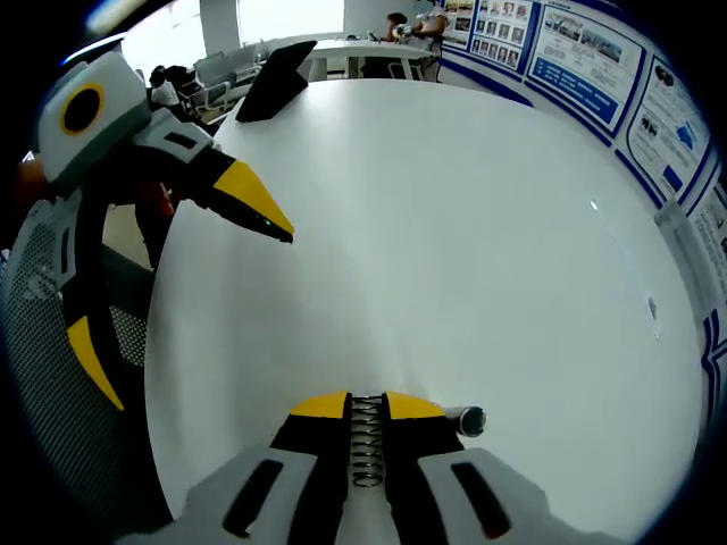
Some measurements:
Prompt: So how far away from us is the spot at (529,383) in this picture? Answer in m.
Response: Somewhere near 0.124 m.

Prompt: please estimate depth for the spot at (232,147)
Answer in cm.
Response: It's about 24.9 cm away.

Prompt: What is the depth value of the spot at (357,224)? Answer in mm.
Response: Depth: 181 mm.

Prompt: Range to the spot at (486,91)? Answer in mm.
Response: About 2043 mm.

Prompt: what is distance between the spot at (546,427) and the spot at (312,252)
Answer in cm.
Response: Around 21.3 cm, point to point.

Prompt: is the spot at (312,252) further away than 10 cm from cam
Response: Yes.

